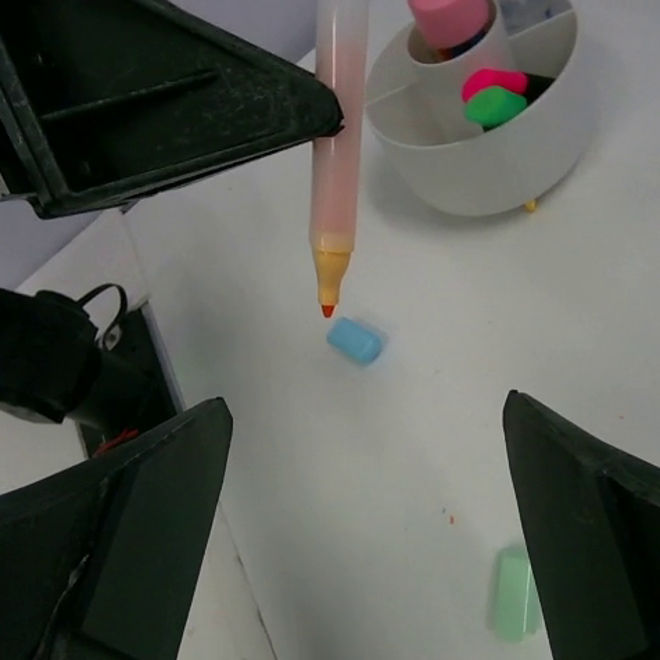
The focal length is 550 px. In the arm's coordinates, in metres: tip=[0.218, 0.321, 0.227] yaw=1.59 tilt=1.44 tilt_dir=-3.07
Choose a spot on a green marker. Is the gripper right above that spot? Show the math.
Green marker: pixel (491, 107)
Spot straight below the gripper: (525, 542)
Gap right in the picture ≈ 0.038 m (measured in the arm's xy plane; from this camera angle, the point appears left of the landing spot)
Gap up in the picture ≈ 0.207 m
Picture right, in the arm's axes = (cos(yaw), sin(yaw)) = (cos(1.59), sin(1.59)) = (-0.019, 1.000)
Picture up, in the arm's axes = (-sin(yaw), cos(yaw)) = (-1.000, -0.019)
Move = gap right * picture right + gap up * picture up = 0.038 * (-0.019, 1.000) + 0.207 * (-1.000, -0.019) = (-0.208, 0.034) m
Goal = tip + move = (0.218, 0.321) + (-0.208, 0.034) = (0.010, 0.355) m
Distance to move = sqrt((-0.208)^2 + 0.034^2) = 0.211 m
Lined up (within 0.02 m)? 0.211 >= 0.02, so no
